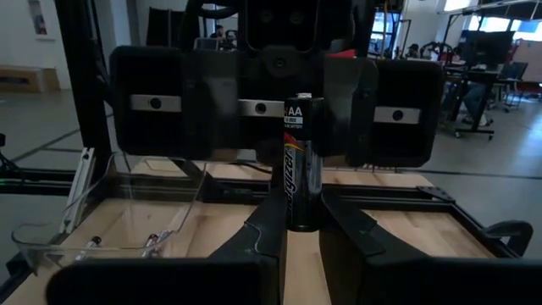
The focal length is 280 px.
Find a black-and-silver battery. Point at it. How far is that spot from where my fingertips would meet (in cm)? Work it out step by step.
Where the fingertips would meet: at (299, 201), depth ≈ 10.9 cm
Black-and-silver battery: at (303, 161), depth ≈ 9.6 cm
Forward = object depth - fingertip depth = 9.6 - 10.9 = -1.3 cm
Right of the fingertips ≈ 0.0 cm
Down from the fingertips ≈ -1.6 cm
Distance = √(forward² + right² + down²) = √((-1.3)² + 0.0² + (-1.6)²) = 2.1 cm
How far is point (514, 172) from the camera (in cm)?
311.5
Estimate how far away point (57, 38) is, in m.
4.476
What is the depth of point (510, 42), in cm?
378.5
